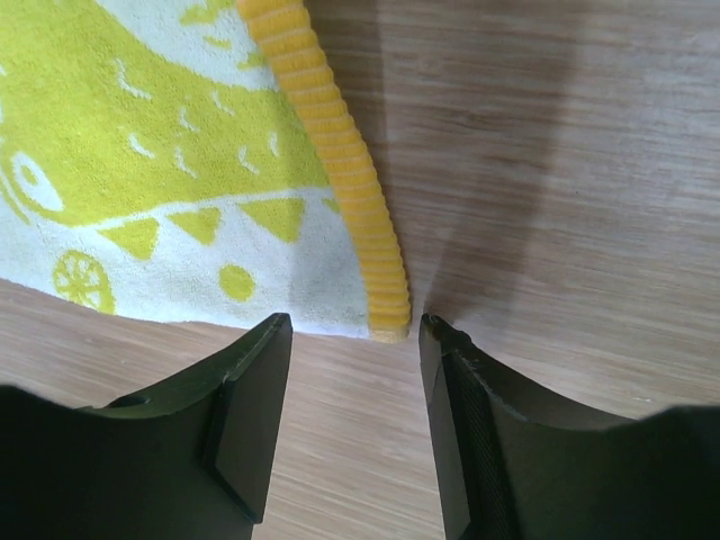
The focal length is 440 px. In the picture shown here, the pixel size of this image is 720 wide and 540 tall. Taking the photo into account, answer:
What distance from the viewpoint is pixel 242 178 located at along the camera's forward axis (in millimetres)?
135

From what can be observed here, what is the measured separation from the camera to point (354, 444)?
0.692 ft

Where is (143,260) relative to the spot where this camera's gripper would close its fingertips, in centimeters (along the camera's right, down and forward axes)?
(-8.3, -2.2, 2.3)

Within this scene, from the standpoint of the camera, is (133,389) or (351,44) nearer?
(351,44)

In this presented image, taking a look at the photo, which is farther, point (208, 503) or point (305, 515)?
point (305, 515)

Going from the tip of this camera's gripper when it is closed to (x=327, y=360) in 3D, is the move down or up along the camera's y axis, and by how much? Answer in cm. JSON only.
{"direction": "down", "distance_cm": 1.9}

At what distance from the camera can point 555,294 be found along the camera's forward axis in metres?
0.129

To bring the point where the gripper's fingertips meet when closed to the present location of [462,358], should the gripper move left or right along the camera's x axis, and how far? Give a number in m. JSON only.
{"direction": "right", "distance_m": 0.026}

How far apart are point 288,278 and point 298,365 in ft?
0.163

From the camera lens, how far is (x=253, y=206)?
5.55 inches

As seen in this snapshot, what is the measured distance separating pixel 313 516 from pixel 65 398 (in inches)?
7.18

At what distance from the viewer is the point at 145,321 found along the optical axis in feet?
0.674

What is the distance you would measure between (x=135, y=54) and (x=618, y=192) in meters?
0.133

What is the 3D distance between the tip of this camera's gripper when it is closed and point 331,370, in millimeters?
42

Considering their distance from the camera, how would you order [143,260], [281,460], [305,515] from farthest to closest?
1. [305,515]
2. [281,460]
3. [143,260]

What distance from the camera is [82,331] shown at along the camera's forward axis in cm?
23.0

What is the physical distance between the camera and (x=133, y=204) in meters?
0.157

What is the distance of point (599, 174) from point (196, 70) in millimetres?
107

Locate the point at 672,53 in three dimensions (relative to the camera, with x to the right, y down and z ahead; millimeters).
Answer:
(63, -44, 88)

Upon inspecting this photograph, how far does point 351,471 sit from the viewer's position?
0.746 ft

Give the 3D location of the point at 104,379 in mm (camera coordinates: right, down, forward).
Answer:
(-151, 65, 256)

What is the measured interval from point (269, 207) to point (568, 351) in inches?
4.15

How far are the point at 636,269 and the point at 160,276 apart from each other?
0.163 m

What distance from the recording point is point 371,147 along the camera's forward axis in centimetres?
12.0

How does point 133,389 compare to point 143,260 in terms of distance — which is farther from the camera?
point 133,389

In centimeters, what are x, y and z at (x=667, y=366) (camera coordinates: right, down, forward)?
(9.2, 2.9, 13.1)

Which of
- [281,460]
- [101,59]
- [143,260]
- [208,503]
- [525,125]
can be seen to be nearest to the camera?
[208,503]
